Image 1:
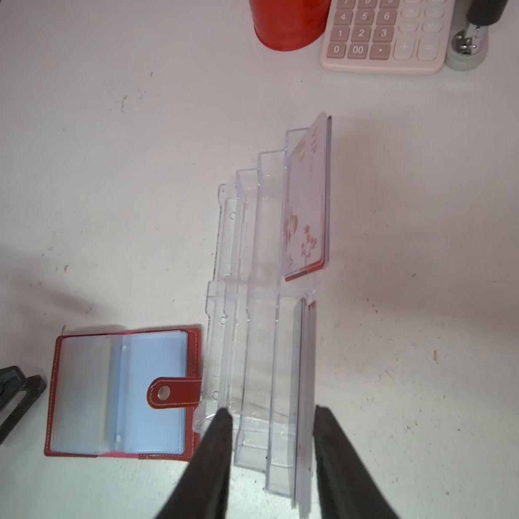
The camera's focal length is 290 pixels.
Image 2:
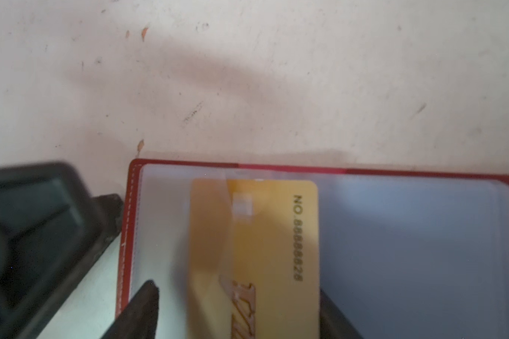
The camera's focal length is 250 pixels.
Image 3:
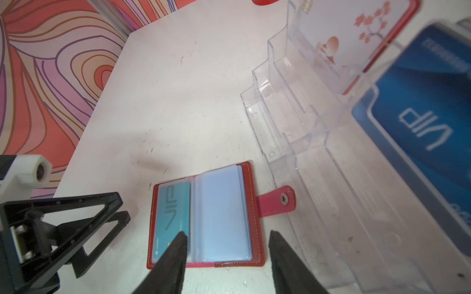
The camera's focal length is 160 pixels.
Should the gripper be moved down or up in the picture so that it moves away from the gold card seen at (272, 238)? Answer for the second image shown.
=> down
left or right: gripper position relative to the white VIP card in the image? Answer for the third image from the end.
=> left
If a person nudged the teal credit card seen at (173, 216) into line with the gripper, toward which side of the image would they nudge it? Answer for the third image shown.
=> right
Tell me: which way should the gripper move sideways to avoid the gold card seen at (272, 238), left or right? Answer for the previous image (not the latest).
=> left
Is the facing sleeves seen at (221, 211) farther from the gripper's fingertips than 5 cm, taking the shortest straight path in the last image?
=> yes
